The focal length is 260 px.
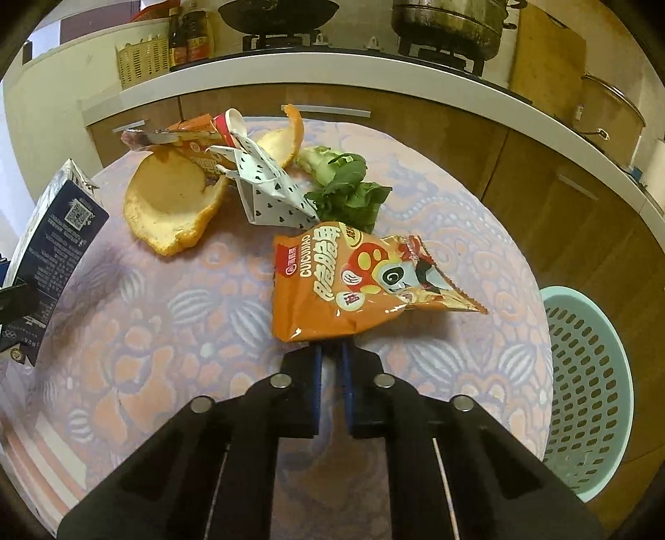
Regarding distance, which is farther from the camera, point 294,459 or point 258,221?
point 258,221

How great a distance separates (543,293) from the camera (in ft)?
0.720

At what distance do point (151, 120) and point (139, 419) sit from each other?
580 millimetres

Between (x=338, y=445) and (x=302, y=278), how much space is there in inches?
3.13

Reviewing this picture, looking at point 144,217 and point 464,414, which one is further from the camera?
point 144,217

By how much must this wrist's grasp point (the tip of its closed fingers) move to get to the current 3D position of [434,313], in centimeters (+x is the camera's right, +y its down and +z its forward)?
(5.9, -1.2, 1.0)

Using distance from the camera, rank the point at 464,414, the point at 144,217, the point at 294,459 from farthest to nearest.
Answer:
1. the point at 144,217
2. the point at 294,459
3. the point at 464,414

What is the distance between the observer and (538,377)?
0.361 ft

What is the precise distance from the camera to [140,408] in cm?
9.2

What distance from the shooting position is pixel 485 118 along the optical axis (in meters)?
0.292

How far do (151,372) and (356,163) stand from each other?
7.07 inches

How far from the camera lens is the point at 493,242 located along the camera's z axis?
0.586 ft

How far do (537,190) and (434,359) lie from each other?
44.7cm

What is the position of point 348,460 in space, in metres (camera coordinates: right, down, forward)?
(0.007, 0.084, 0.090)

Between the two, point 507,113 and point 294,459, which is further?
point 507,113

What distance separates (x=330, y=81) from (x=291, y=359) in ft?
1.244

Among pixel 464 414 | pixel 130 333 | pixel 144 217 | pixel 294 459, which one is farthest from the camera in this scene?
pixel 144 217

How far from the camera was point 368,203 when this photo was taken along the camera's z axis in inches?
6.05

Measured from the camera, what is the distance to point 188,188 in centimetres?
18.5

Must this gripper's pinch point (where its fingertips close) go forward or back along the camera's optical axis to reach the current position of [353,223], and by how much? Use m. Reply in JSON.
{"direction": "forward", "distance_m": 0.035}

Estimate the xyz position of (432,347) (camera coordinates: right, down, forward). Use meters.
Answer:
(0.054, 0.042, 0.126)

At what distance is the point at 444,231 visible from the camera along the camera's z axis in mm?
182

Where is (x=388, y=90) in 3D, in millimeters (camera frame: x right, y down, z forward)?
(83, -262, 299)

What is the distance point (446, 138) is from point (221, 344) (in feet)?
1.346

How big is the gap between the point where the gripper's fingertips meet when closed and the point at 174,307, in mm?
97

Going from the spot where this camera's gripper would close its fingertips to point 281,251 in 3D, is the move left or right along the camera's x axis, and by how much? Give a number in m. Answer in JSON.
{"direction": "left", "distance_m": 0.027}

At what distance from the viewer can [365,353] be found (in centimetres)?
10.1
